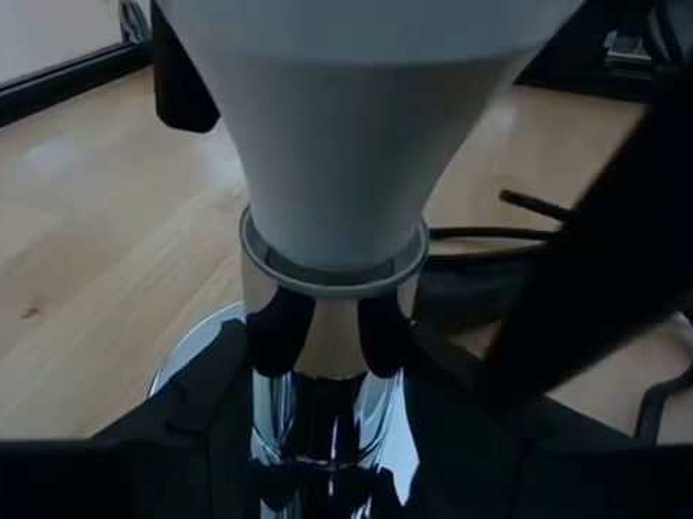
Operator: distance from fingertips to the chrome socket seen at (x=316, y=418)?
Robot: 1.8 cm.
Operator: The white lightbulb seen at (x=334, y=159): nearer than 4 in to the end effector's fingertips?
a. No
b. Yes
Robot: b
